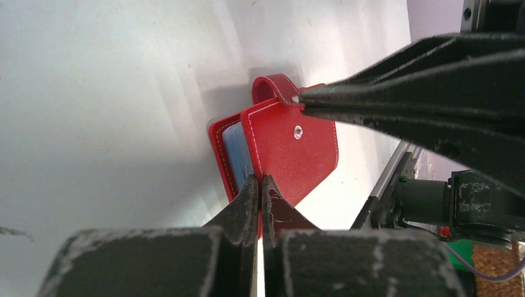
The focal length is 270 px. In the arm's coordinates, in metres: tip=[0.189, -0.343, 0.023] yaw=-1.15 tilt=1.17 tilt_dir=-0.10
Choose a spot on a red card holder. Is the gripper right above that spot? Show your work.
Red card holder: at (290, 138)
Where the gripper would land: (238, 179)
Offset right in the picture ≈ 0.017 m
Offset up in the picture ≈ 0.024 m
Picture right, in the arm's axes = (cos(yaw), sin(yaw)) = (cos(-1.15), sin(-1.15)) = (0.408, -0.913)
Picture up, in the arm's axes = (-sin(yaw), cos(yaw)) = (0.913, 0.408)
Move = offset right * picture right + offset up * picture up = 0.017 * (0.408, -0.913) + 0.024 * (0.913, 0.408) = (0.029, -0.006) m
Goal = tip + move = (0.189, -0.343) + (0.029, -0.006) = (0.218, -0.349) m
Distance to move = sqrt(0.029^2 + (-0.006)^2) = 0.030 m
Lined up (within 0.02 m)? 0.030 >= 0.02, so no
